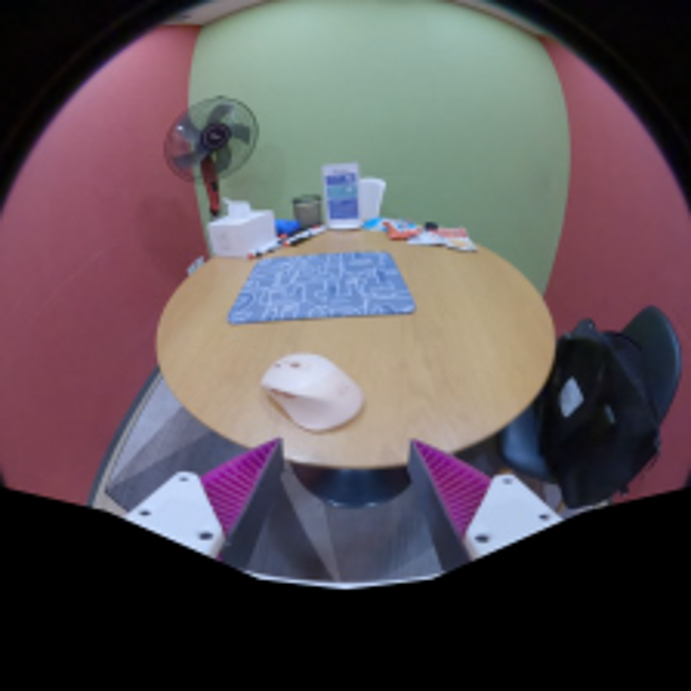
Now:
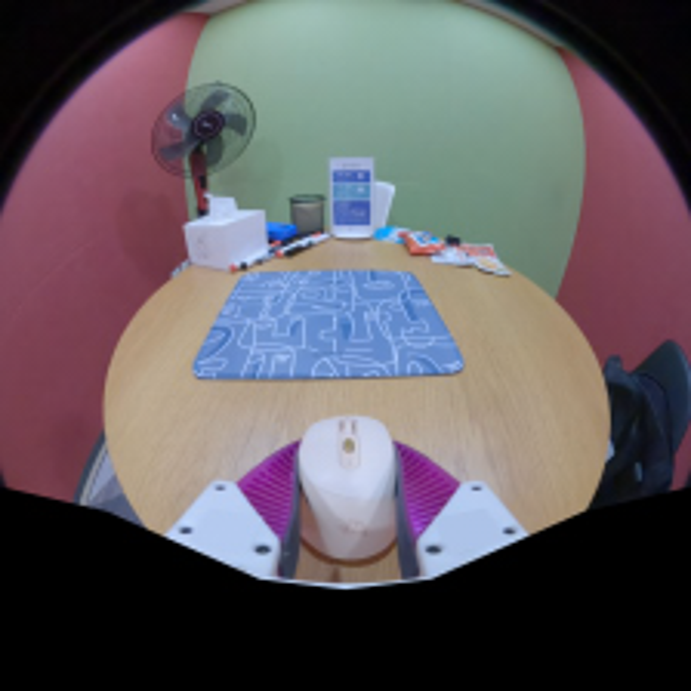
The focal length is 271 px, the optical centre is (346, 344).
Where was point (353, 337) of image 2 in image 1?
[338, 294]
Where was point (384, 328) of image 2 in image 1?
[360, 288]
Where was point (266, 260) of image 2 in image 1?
[276, 249]
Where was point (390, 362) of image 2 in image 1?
[361, 307]
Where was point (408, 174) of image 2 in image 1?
[400, 169]
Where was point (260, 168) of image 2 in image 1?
[265, 171]
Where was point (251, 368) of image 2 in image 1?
[268, 315]
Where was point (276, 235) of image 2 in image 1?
[282, 230]
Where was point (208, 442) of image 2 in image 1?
[239, 356]
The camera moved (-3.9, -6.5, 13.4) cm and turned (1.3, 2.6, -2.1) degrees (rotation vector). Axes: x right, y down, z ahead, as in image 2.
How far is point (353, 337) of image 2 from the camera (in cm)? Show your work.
Match in image 1: (338, 294)
Lens distortion: small
With the camera's turn undone = (338, 294) rotated by (-1.3, -2.6, 2.1) degrees = (327, 300)
Parallax in y = 300 - 337 = -37 px
Pixels from centre = 300 - 344 = -44 px
Depth = (focal length · move down - pixels from centre · move ahead) / parallax = (271 · (-6.5) - (-44) · 13.4) / (-37) = (-1761.5 - (-589.6)) / (-37) = -1171.9 / (-37) = 31.7 cm
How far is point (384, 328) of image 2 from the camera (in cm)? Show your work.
Match in image 1: (360, 288)
Lens distortion: small
With the camera's turn undone = (360, 288) rotated by (-1.3, -2.6, 2.1) degrees = (350, 295)
Parallax in x = 350 - 384 = -34 px
Pixels from centre = 350 - 346 = 4 px
Depth = (focal length · move right - pixels from centre · move ahead) / parallax = (271 · (-3.9) - 4 · 13.4) / (-34) = (-1056.9 - 53.6) / (-34) = -1110.5 / (-34) = 32.7 cm
